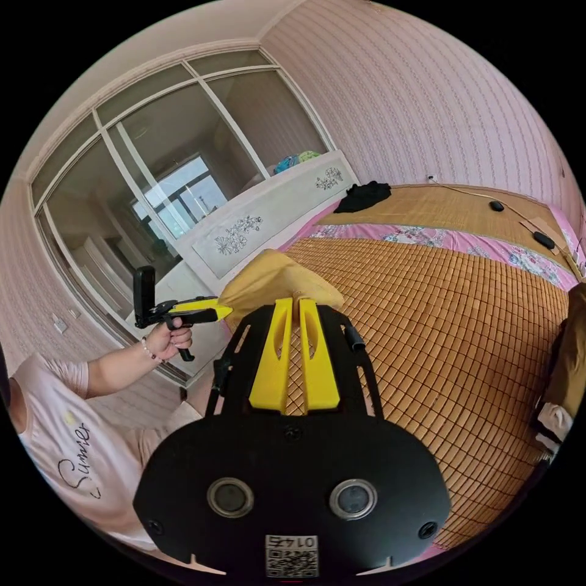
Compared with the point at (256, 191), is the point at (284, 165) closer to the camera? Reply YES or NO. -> NO.
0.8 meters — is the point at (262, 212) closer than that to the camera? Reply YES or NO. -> NO.
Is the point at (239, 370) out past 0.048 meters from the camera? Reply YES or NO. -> YES.
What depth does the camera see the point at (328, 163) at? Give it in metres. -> Approximately 1.45 meters.
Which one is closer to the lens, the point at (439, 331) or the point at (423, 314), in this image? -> The point at (439, 331).
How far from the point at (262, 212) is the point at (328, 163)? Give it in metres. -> Approximately 0.93 meters.
